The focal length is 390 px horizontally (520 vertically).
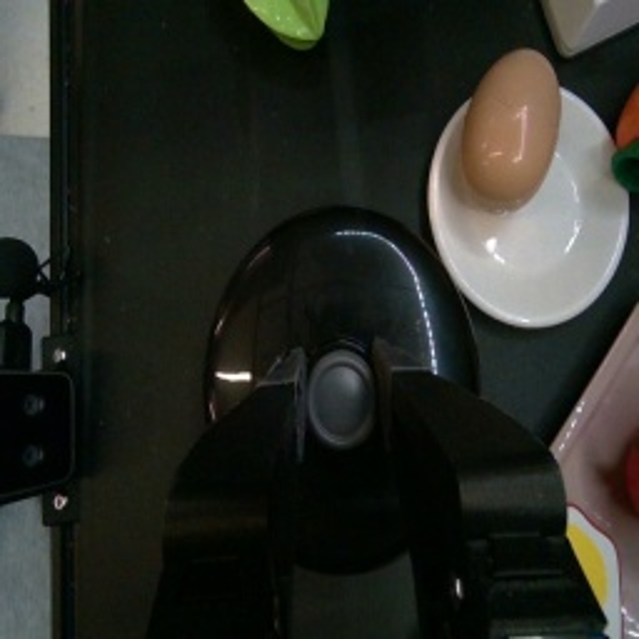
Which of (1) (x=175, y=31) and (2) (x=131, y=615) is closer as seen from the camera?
(2) (x=131, y=615)

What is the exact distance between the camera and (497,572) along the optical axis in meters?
0.07

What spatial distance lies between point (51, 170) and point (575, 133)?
1.193 ft

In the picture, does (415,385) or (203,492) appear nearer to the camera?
(203,492)

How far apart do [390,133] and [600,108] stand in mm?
145

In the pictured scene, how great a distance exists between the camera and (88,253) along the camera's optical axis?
0.884 ft

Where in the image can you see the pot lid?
(338, 305)

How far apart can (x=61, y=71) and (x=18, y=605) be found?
0.28 m

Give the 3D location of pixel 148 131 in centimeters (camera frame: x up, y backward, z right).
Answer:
(10.3, -28.2, -12.3)

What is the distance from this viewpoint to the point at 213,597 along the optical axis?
0.218 ft

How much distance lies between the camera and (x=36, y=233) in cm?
27.2

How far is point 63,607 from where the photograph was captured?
23.6 cm

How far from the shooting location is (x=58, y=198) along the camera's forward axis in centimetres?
27.5

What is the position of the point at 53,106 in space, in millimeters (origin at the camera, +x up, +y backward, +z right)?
(119, -286, -196)

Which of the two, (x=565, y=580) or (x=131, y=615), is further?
(x=131, y=615)

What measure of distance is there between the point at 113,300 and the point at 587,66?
0.35 metres

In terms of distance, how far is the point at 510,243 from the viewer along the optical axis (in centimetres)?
25.1

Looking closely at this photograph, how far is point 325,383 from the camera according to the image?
0.13 meters
